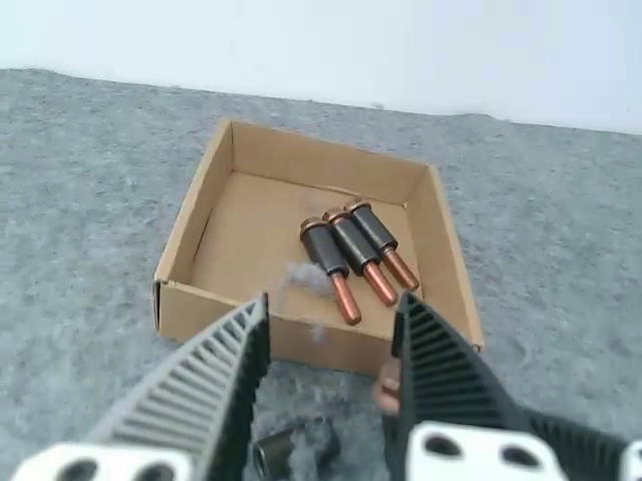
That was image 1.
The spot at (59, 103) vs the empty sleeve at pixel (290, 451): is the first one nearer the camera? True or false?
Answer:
false
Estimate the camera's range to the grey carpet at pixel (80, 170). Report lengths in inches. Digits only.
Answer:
11.4
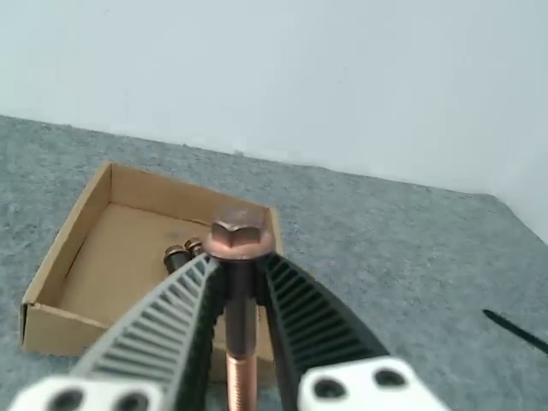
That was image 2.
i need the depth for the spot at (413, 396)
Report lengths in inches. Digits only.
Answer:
2.7
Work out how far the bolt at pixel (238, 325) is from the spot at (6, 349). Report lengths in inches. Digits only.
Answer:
6.2
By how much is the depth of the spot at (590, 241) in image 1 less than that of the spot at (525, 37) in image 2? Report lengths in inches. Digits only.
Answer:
6.4
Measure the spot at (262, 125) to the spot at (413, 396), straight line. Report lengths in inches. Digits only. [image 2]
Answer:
16.3
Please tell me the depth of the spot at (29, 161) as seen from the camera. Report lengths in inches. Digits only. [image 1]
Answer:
11.3
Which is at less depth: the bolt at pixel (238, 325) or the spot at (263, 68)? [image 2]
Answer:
bolt at pixel (238, 325)
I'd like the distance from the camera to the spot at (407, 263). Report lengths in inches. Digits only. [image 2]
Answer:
16.0
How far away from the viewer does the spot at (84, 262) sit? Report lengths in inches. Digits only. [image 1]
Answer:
9.4
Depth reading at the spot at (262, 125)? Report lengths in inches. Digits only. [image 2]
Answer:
18.1
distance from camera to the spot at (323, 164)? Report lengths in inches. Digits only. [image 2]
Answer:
20.7
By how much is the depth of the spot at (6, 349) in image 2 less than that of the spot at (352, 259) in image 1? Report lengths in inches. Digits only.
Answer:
2.4
